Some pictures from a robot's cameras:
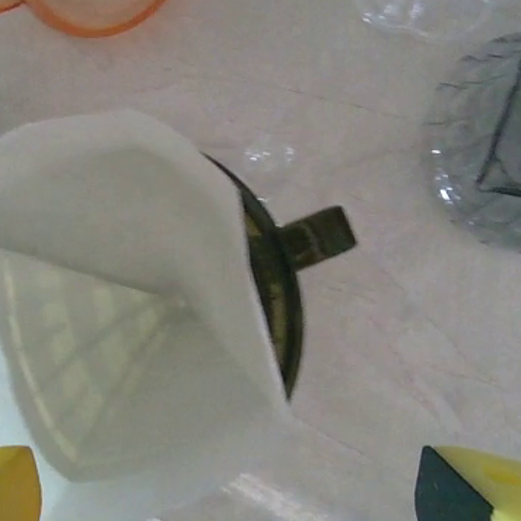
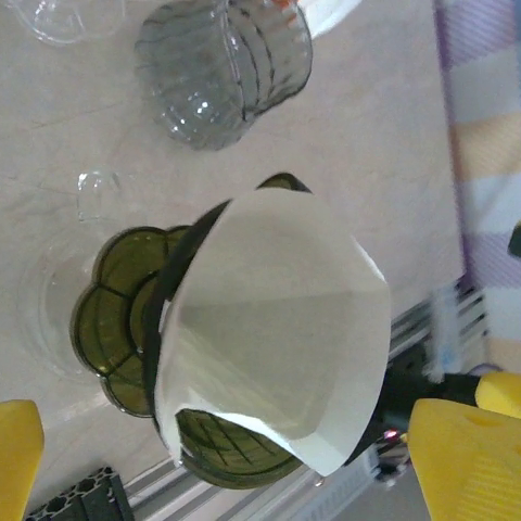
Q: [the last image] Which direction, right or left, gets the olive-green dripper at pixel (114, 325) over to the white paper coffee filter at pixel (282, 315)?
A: Right
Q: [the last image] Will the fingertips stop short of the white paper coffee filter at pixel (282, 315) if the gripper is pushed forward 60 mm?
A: Yes
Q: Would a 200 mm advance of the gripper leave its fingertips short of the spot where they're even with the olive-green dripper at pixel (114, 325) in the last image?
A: No
